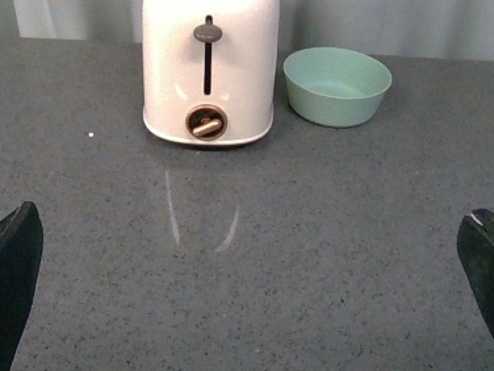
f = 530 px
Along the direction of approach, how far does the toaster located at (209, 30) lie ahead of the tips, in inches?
About 13.2 inches along the axis.

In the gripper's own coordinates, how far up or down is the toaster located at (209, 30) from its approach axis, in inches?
Move the gripper 3.5 inches down.

